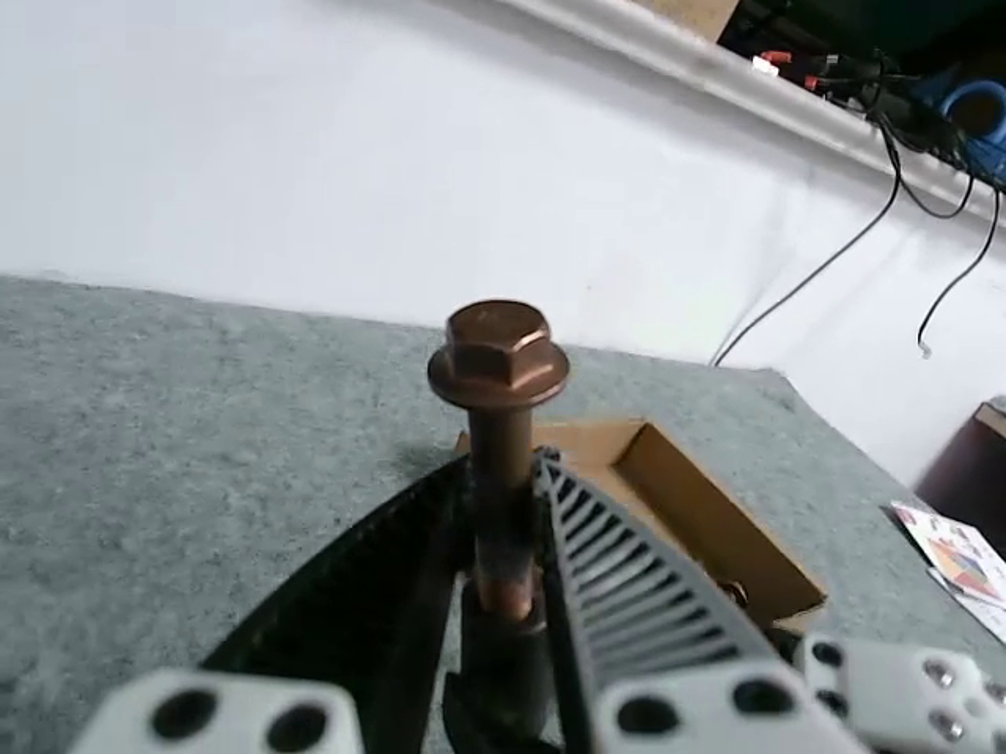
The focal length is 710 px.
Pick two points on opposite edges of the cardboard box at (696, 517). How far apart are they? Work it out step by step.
Real size ≈ 16.1 cm
Endpoints: (577, 421), (811, 609)
Size in the image = √((811 - 577)² + (609 - 421)²) = 300 px
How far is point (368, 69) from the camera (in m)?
0.43
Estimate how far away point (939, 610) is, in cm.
48.0
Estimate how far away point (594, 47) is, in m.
0.48
